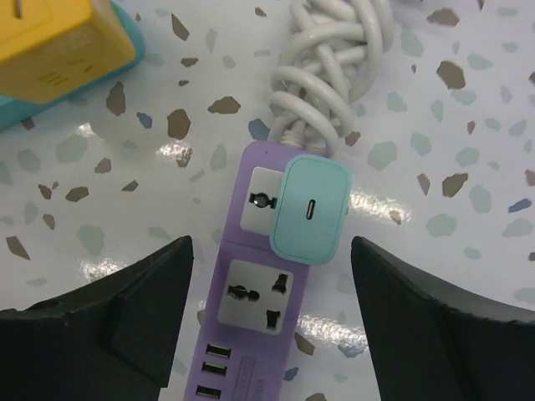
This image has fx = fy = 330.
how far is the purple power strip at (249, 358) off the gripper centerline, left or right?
1.0 centimeters left

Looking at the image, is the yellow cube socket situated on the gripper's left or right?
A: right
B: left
B

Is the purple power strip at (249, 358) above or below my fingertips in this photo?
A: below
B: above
A

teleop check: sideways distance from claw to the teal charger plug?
1.6 centimeters right

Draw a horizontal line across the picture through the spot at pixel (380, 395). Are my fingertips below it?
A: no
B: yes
A

